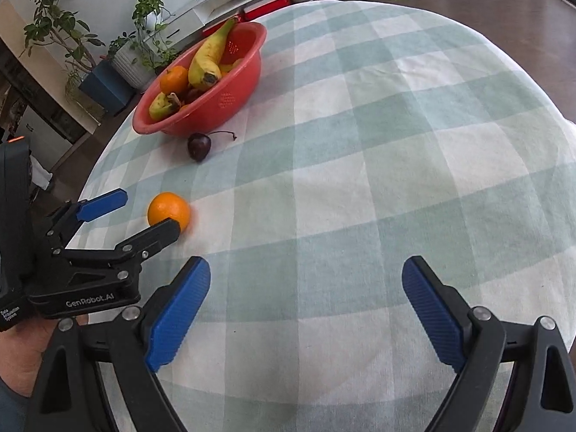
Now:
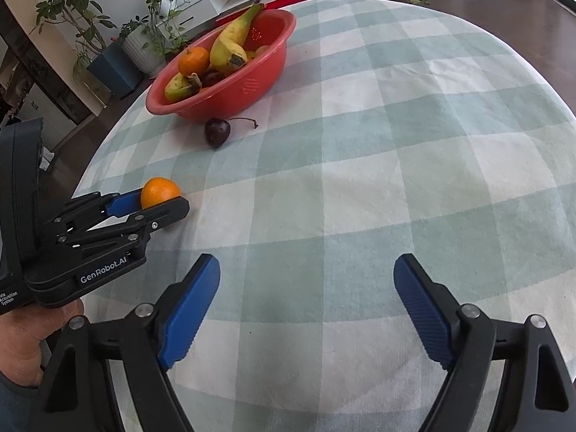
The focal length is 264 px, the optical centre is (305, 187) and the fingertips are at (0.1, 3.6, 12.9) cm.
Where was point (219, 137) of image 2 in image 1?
[201, 151]
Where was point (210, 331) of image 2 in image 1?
[201, 332]
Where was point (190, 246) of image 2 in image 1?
[180, 255]
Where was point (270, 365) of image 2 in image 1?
[254, 361]
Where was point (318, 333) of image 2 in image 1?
[294, 329]
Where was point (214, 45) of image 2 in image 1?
[192, 63]
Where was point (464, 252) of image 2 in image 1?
[432, 247]
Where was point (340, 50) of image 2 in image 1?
[312, 56]
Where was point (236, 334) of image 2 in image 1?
[223, 334]
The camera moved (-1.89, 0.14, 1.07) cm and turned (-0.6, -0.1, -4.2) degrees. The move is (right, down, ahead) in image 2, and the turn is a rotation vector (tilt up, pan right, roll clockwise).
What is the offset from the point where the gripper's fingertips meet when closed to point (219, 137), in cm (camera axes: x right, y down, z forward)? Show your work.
In image 1: (201, 151)
Lens distortion: too large to triangulate
Depth by eye ~ 22.8 cm
Right of the camera ~ -7.7 cm
Down from the camera ~ -4.5 cm
From the fingertips = (right, down, depth) - fingertips = (-7.7, -4.5, 22.8) - (0.1, 3.6, 12.9) = (-7.8, -8.1, 9.9) cm
Would closing now pinch that exact spot? no
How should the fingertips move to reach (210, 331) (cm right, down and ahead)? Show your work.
In image 1: (201, 332)
Lens distortion: too large to triangulate
Depth by eye ~ 14.5 cm
Right of the camera ~ -6.1 cm
Down from the camera ~ 9.3 cm
From the fingertips = (right, down, depth) - fingertips = (-6.1, 9.3, 14.5) - (0.1, 3.6, 12.9) = (-6.2, 5.7, 1.6) cm
Would closing now pinch that exact spot? no
